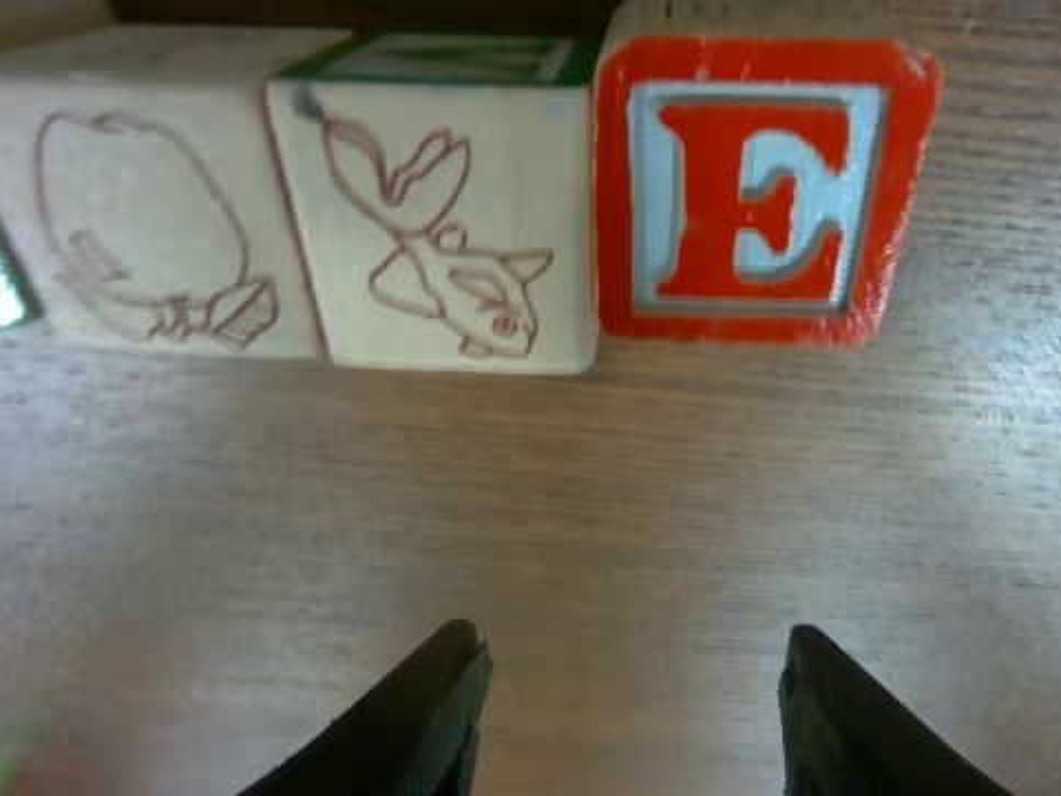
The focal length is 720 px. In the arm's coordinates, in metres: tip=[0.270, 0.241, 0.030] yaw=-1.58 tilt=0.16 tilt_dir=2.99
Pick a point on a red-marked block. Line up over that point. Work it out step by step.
Red-marked block: at (759, 131)
Where the gripper would land: (634, 470)
Error right in the image ≈ 0.011 m
Error up in the image ≈ 0.065 m
Image right, in the arm's axes = (cos(yaw), sin(yaw)) = (cos(-1.58), sin(-1.58)) = (-0.009, -1.000)
Image up, in the arm's axes = (-sin(yaw), cos(yaw)) = (1.000, -0.009)
Move = error right * image right + error up * image up = 0.011 * (-0.009, -1.000) + 0.065 * (1.000, -0.009) = (0.065, -0.012) m
New position = tip + move = (0.270, 0.241) + (0.065, -0.012) = (0.335, 0.229) m
Distance to move = sqrt(0.065^2 + (-0.012)^2) = 0.066 m
Lined up to begin with (within 0.02 m)? 0.066 >= 0.02, so no
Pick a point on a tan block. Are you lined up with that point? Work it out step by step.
Tan block: at (429, 124)
Where the gripper would land: (634, 470)
Error right in the image ≈ -0.019 m
Error up in the image ≈ 0.066 m
Image right, in the arm's axes = (cos(yaw), sin(yaw)) = (cos(-1.58), sin(-1.58)) = (-0.009, -1.000)
Image up, in the arm's axes = (-sin(yaw), cos(yaw)) = (1.000, -0.009)
Move = error right * image right + error up * image up = -0.019 * (-0.009, -1.000) + 0.066 * (1.000, -0.009) = (0.066, 0.018) m
New position = tip + move = (0.270, 0.241) + (0.066, 0.018) = (0.336, 0.259) m
Distance to move = sqrt(0.066^2 + 0.018^2) = 0.068 m
Lined up (within 0.02 m)? 0.068 >= 0.02, so no
